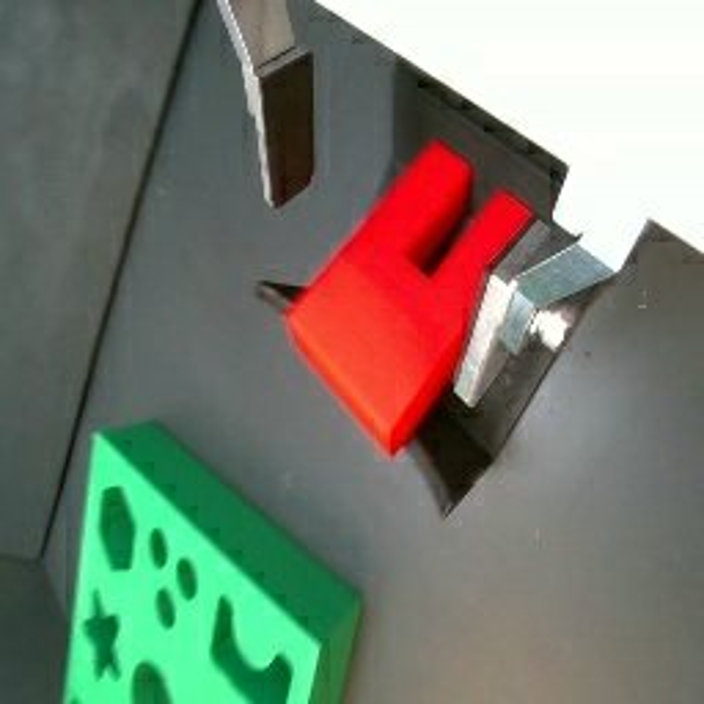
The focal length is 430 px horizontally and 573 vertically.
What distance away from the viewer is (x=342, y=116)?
27.2 centimetres

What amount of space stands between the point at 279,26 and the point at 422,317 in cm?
9.7

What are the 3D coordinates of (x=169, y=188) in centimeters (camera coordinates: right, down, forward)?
(-14.8, -10.5, 36.2)

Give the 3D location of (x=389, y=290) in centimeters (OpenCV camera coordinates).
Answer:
(2.0, -2.1, 18.7)

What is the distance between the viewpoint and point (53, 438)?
1.457 feet

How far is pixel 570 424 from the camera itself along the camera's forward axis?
8.21 inches

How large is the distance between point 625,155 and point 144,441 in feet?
1.187

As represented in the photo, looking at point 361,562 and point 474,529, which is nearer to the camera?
point 474,529

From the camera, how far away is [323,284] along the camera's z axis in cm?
19.1

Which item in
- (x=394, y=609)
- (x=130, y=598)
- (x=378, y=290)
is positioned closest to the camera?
(x=378, y=290)

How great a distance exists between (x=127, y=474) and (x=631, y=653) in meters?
0.320

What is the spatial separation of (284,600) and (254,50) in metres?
0.215

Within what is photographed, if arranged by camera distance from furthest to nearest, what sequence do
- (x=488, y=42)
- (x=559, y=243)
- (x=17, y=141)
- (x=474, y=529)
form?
(x=17, y=141) → (x=474, y=529) → (x=559, y=243) → (x=488, y=42)

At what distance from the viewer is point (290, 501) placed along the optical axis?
30.2 centimetres

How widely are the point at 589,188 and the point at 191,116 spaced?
0.332m

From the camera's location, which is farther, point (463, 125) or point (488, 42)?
point (463, 125)

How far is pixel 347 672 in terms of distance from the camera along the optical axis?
280mm

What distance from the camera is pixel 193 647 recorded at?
28.4 cm

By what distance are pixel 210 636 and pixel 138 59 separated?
12.83 inches

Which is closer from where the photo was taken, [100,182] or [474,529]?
[474,529]

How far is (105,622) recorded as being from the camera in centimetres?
34.1

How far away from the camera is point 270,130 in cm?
15.1

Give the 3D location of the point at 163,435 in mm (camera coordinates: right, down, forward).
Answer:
(-153, 52, 366)
